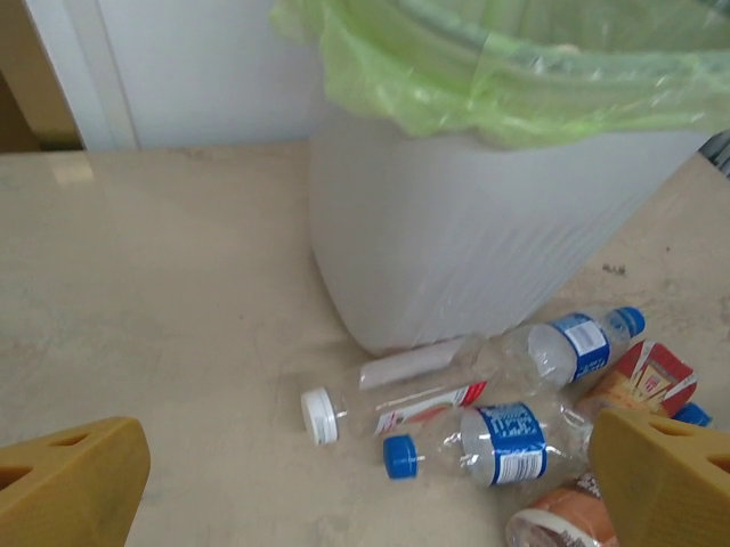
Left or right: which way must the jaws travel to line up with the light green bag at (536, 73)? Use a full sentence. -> The light green bag is positioned to the gripper's right.
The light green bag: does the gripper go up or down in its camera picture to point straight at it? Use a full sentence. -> To point right at the light green bag, the image-frame shift for the gripper is up.
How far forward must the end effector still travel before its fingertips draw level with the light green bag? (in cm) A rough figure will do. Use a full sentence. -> The forward offset of the light green bag from the gripper's fingertips along the gripper's pointing direction is 10 cm.
